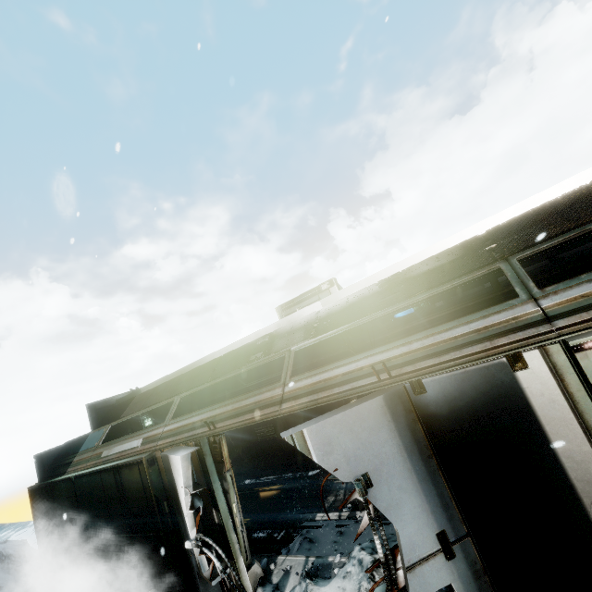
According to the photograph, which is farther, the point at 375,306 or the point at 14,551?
the point at 14,551

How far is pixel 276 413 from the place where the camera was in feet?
15.3

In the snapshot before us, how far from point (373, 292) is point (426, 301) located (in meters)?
4.04

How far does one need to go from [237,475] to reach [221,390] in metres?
3.78

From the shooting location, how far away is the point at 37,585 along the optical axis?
884 cm

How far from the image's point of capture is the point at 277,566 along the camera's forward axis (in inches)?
217

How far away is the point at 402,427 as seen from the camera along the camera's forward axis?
129 inches

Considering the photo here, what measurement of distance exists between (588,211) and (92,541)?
1223 cm

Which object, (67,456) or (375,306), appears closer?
(375,306)

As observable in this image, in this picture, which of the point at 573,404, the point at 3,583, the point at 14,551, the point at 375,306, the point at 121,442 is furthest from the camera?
the point at 14,551

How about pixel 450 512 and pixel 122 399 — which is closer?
pixel 450 512

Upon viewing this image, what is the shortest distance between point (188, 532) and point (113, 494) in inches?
123

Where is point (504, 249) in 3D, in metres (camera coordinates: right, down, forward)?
(3.32, -0.74, 4.71)

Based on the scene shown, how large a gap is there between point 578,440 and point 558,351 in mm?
821

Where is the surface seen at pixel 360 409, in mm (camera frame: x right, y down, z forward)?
(714, 1258, 3287)

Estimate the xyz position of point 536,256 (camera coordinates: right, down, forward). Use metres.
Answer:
(6.38, -1.04, 7.87)

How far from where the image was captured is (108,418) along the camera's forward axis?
449 inches

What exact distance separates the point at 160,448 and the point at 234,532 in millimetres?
2248

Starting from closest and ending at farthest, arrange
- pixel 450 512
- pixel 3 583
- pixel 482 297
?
pixel 450 512
pixel 482 297
pixel 3 583

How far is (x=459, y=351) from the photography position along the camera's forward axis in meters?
3.38

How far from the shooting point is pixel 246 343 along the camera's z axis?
8383 mm

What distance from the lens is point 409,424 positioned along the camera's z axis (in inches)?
130

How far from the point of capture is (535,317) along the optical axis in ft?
10.1
